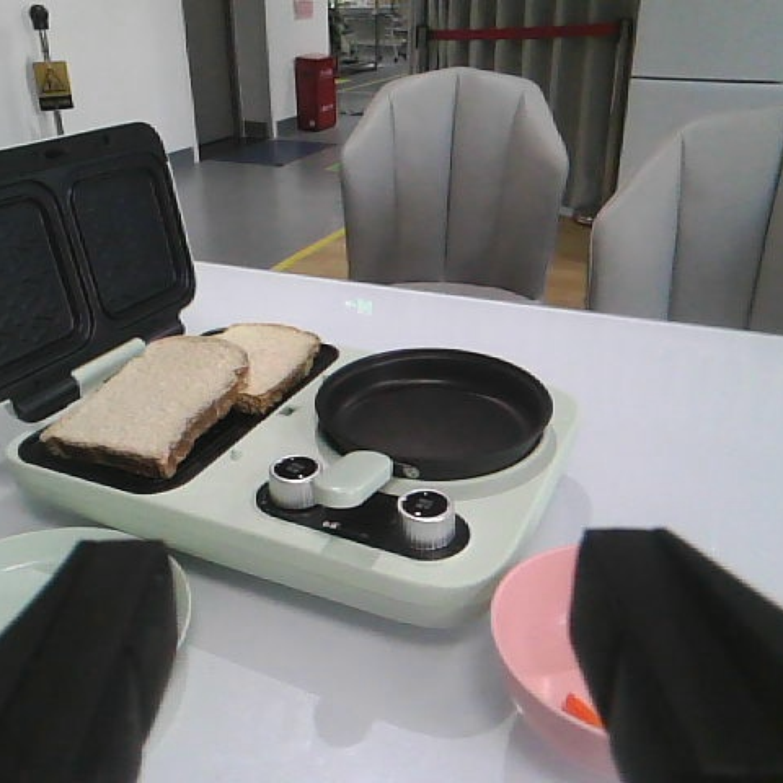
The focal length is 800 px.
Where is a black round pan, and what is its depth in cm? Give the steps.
Position in the image: (436, 410)
Edge pixels: (317, 415), (552, 415)
Size in pixels = 552 - 317 = 235 px
True size ≈ 15.7 cm
Depth = focal length · true size / size in pixels = 800 · 15.7 / 235 = 53.4 cm
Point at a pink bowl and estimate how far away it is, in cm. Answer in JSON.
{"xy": [537, 633], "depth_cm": 42.3}
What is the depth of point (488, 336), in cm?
85.3
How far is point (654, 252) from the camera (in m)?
1.255
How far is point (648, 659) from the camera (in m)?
0.081
